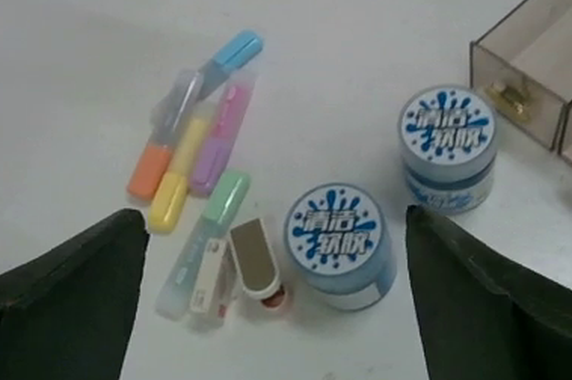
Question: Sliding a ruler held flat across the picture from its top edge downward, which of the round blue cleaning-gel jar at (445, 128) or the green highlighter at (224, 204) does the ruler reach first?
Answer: the round blue cleaning-gel jar

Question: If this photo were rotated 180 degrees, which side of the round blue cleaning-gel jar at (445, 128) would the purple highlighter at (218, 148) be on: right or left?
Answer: right

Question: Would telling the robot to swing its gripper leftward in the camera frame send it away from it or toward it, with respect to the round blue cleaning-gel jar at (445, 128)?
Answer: away from it

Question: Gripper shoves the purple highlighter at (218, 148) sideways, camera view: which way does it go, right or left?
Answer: left

